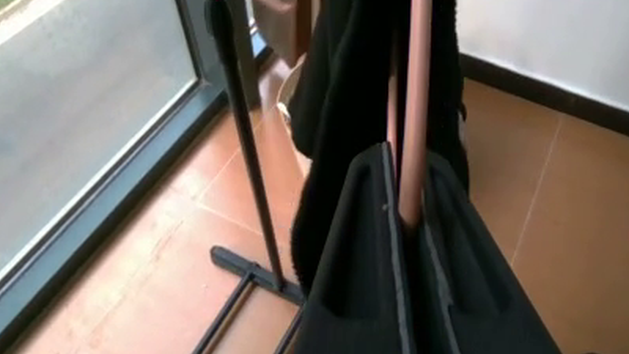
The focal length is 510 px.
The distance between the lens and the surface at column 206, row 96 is 1.633 m.
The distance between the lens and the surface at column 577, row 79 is 1.516 m.
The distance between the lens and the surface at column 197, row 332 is 1.222 m.
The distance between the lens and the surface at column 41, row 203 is 1.331 m.
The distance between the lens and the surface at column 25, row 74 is 1.167 m.
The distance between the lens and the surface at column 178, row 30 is 1.527 m.
